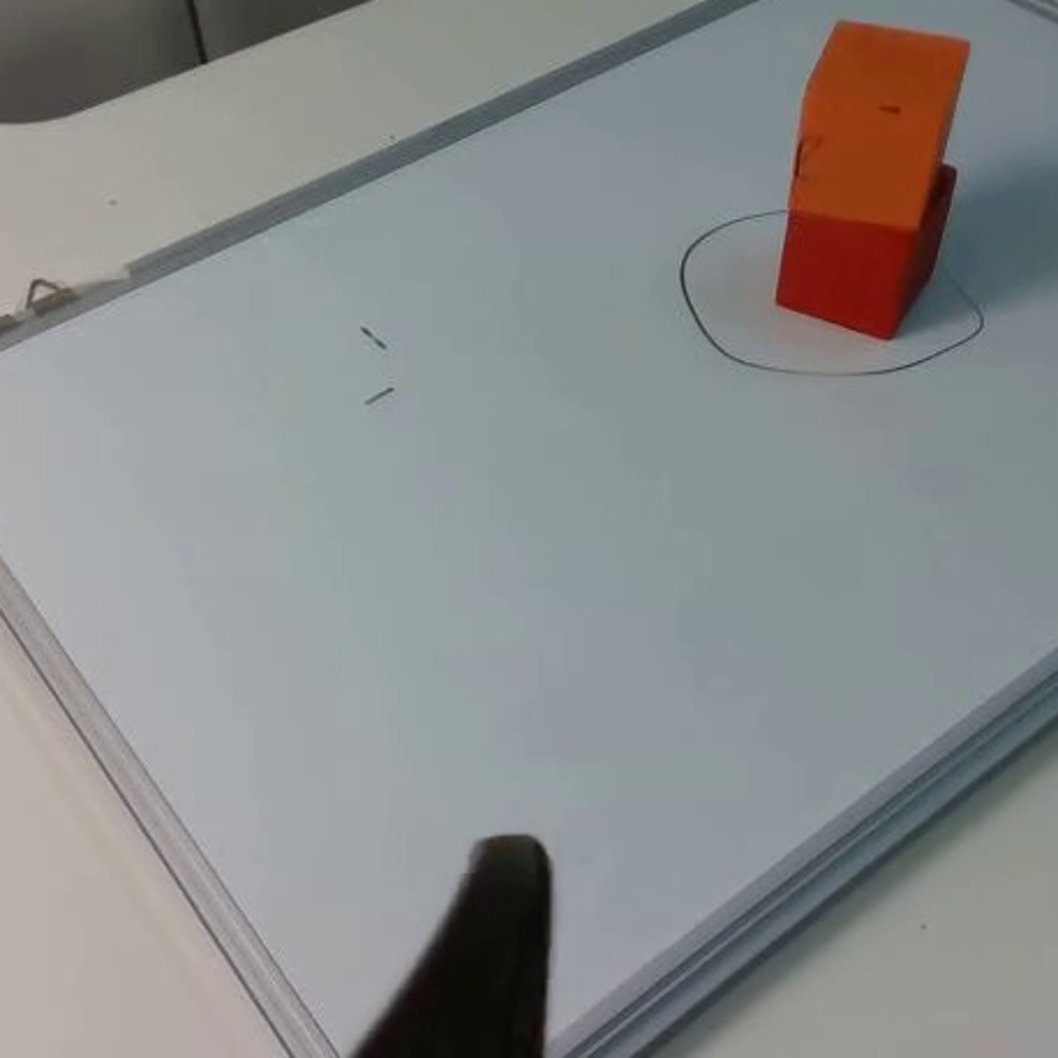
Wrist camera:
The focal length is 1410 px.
> need width of the orange cube at <874, 181>
(1) 3.9 cm (2) 6.1 cm
2
